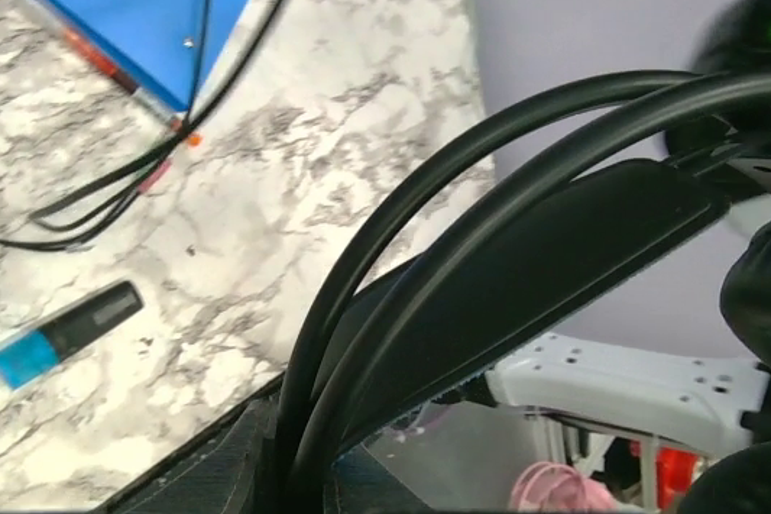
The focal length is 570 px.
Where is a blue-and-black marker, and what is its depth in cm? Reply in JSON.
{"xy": [52, 342], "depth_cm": 37.1}
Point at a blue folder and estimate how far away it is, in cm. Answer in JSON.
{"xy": [139, 26], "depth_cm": 38.4}
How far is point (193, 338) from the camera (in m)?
0.463
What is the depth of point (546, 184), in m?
0.099
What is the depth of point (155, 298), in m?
0.435
